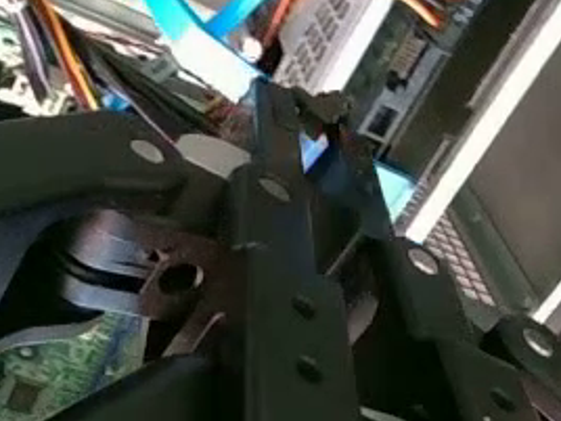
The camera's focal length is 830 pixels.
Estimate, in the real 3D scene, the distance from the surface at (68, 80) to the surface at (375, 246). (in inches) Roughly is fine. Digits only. 7
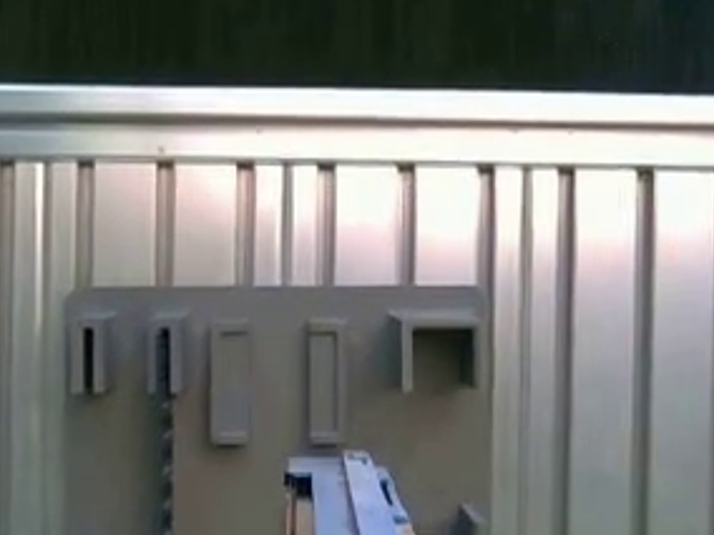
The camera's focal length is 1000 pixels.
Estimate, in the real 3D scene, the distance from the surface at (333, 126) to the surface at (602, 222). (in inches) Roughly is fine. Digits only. 6
